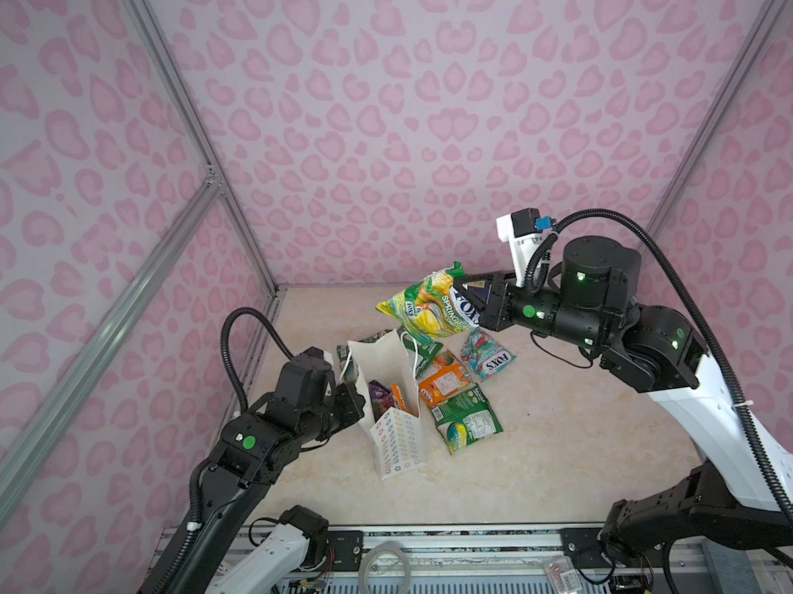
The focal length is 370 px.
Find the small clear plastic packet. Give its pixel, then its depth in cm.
(561, 574), 70.1 cm
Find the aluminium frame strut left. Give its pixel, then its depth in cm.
(208, 186), 90.2 cm
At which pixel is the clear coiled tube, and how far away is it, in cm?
(395, 548), 70.8 cm
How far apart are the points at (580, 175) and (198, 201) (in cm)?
95.2
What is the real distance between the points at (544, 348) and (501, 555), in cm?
54.1
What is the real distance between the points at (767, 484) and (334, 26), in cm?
97.9
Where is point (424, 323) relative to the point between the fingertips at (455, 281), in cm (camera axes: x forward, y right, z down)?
4.4, -4.6, 6.1
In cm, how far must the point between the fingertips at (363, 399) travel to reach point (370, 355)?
10.8
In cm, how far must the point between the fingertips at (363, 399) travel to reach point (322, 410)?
15.0
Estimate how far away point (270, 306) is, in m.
1.217
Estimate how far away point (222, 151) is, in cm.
91.4
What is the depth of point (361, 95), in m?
0.838
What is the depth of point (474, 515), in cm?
79.8
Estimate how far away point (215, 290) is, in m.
0.968
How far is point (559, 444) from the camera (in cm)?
89.2
